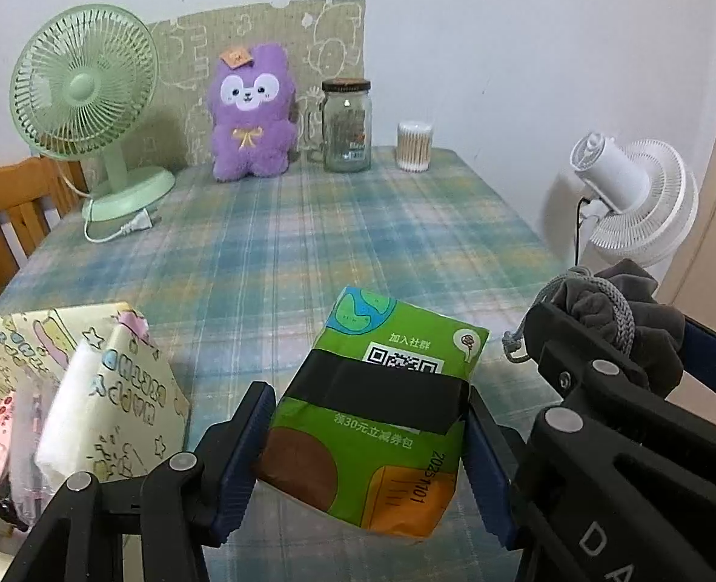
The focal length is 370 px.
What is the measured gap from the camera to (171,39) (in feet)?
1.519

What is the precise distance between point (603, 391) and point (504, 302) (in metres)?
0.269

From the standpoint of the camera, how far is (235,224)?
0.433 m

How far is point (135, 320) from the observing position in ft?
0.565

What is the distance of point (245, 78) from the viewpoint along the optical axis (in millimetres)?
485

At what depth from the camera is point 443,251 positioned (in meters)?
0.385

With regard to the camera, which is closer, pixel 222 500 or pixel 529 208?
pixel 222 500

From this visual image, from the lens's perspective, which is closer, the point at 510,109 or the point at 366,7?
the point at 366,7

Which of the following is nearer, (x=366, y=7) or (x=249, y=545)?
(x=249, y=545)

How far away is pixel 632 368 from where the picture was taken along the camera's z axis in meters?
0.070

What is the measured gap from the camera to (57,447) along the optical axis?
10.6 centimetres

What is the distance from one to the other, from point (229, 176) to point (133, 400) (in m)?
0.454

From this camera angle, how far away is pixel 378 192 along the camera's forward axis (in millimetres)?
498

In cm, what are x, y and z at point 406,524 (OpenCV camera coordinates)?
(1.3, 6.0, 8.2)

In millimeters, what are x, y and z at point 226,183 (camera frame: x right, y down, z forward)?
(-204, -167, 536)

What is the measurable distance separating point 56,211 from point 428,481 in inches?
33.55

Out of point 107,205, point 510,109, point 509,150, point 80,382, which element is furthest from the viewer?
point 509,150

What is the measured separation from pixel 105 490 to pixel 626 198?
30.94 inches

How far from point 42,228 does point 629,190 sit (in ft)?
3.922

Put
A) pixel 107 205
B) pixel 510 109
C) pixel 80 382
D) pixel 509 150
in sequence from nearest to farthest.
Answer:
1. pixel 80 382
2. pixel 107 205
3. pixel 510 109
4. pixel 509 150

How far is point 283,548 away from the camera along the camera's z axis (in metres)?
0.165

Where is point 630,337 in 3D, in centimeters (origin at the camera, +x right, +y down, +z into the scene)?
(8.6, 1.4, 9.4)

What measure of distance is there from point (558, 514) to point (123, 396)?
0.571 feet
